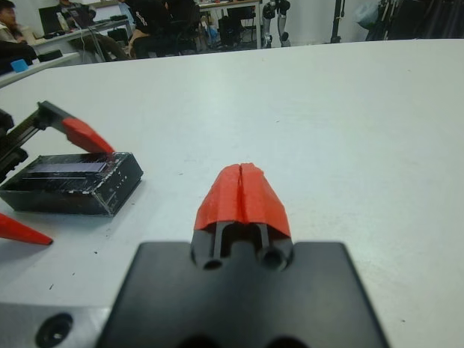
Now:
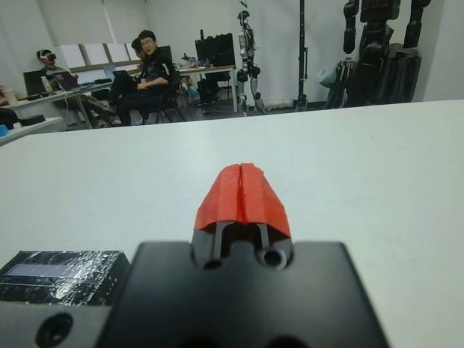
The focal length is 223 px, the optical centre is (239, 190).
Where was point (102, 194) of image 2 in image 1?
[117, 118]
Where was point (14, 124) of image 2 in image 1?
[33, 60]
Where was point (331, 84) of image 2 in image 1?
[371, 24]
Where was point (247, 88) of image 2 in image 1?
[273, 27]
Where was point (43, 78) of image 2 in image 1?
[58, 14]
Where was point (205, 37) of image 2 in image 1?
out of view
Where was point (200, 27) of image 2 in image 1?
out of view
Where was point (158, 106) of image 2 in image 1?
[175, 47]
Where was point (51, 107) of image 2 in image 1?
[68, 46]
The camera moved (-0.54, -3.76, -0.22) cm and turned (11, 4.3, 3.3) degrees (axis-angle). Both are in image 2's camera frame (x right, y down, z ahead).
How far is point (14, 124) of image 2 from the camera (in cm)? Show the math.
Match in image 1: (33, 60)
Lens distortion: too large to triangulate
Depth ≈ 97.7 cm
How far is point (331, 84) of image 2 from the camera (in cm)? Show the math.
Match in image 1: (371, 24)
Lens distortion: small
Without the rotation = (371, 24) rotated by (-11, -4.3, -3.3) degrees = (329, 82)
Shift in x = 329 − 331 = -2 px, too small to triangulate
Depth ≈ 254.9 cm
